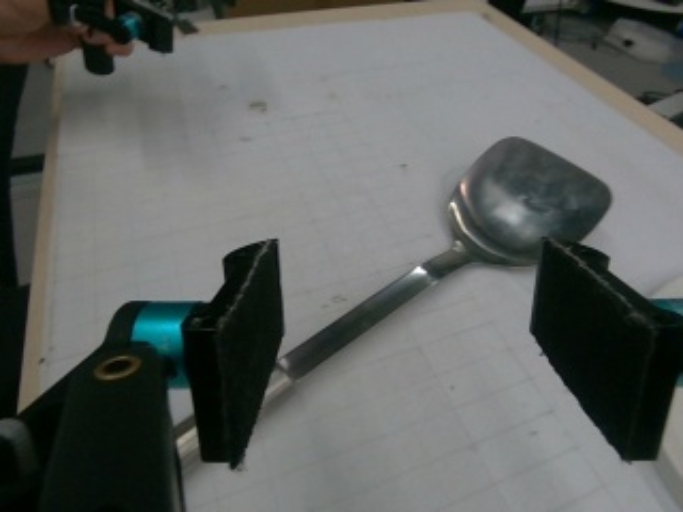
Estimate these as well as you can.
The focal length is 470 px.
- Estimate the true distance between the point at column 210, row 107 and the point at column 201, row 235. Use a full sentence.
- A string stretched from the point at column 210, row 107 to the point at column 201, row 235 would measure 17.2 cm.
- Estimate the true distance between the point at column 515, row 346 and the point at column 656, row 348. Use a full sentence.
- A string stretched from the point at column 515, row 346 to the point at column 656, row 348 would measure 20.7 cm.
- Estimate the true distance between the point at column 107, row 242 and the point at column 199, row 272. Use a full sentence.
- A string stretched from the point at column 107, row 242 to the point at column 199, row 272 would measure 7.1 cm.
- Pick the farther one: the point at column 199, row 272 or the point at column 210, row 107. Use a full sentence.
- For the point at column 199, row 272 versus the point at column 210, row 107, the deeper object is the point at column 210, row 107.
